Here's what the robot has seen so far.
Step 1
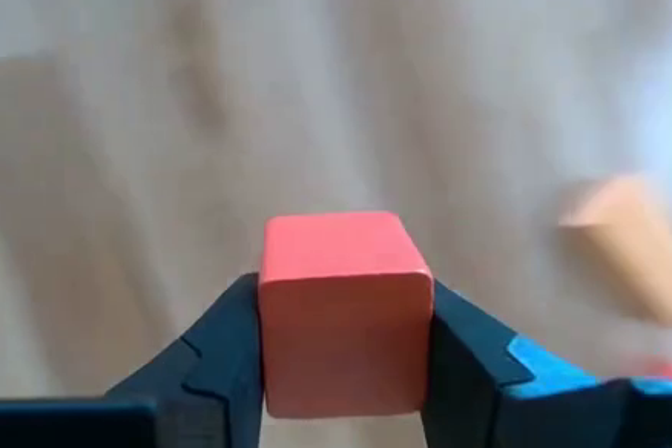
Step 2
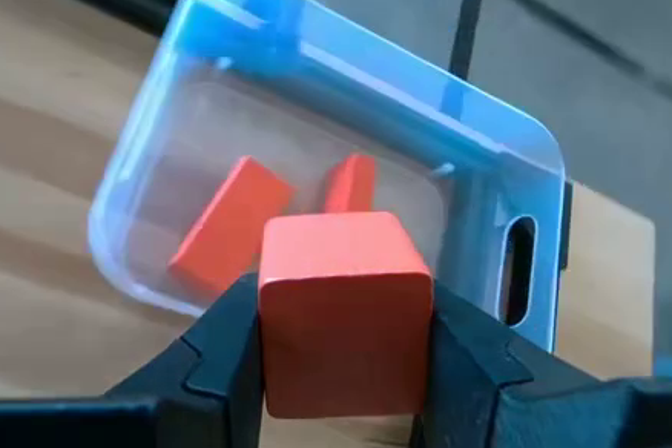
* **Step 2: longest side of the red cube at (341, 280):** 0.041 m
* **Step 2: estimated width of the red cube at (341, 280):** 0.029 m
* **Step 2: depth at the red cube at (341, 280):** 0.084 m
